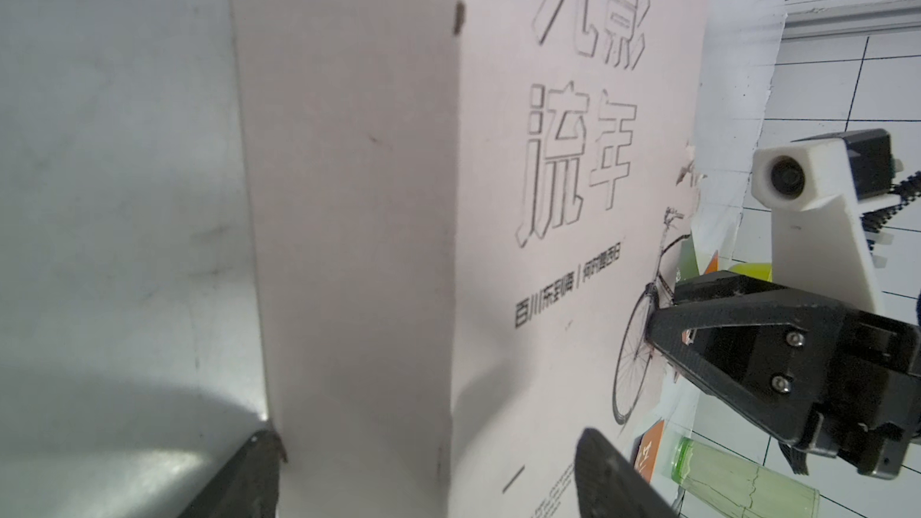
<question>Determine if the end effector, advanced 40 mm along its pointing direction, would still be short of the bicycle near (635, 356).
(A) No (B) Yes</question>
<answer>(B)</answer>
<question>left or right to line up w/ the bicycle near (635, 356)?
(A) right (B) left</question>
<answer>(A)</answer>
